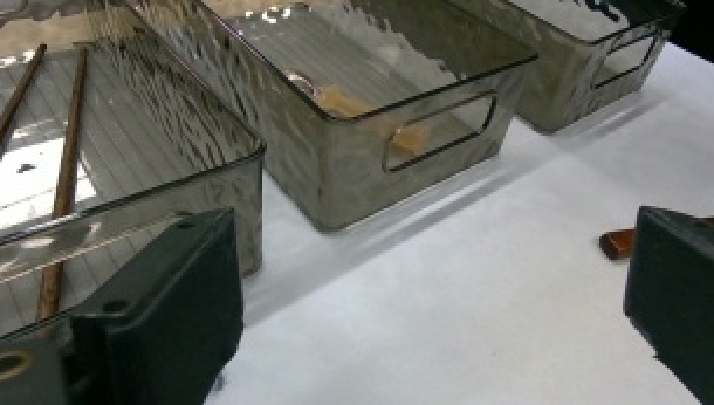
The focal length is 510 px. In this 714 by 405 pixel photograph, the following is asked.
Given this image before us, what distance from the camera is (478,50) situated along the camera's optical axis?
330mm

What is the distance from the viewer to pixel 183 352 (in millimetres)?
77

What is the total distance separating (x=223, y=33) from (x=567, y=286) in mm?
234

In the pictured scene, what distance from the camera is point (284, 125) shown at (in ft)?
0.869

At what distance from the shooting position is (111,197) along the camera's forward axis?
280mm

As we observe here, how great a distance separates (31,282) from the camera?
0.784ft

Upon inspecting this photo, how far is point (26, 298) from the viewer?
0.764ft

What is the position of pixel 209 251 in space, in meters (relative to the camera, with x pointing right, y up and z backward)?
(-0.024, -0.008, -0.086)

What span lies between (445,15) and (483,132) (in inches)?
3.62

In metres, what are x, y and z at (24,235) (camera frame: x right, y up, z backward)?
(-0.102, -0.010, -0.164)

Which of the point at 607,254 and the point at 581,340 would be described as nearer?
the point at 581,340

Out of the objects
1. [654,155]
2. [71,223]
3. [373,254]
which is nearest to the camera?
[71,223]

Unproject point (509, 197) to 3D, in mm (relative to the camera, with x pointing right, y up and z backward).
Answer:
(97, 3, -317)

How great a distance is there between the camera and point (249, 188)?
214mm

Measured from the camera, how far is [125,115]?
330 millimetres

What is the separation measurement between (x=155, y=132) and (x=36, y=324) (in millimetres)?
155

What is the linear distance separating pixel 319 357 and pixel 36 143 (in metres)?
0.210

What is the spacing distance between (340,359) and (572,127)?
265mm

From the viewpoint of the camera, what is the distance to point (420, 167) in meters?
0.290

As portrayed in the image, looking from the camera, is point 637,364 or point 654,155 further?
point 654,155

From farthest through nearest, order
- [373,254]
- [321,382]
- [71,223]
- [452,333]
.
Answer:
[373,254] > [452,333] > [321,382] > [71,223]

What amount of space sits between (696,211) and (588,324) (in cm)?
14.4
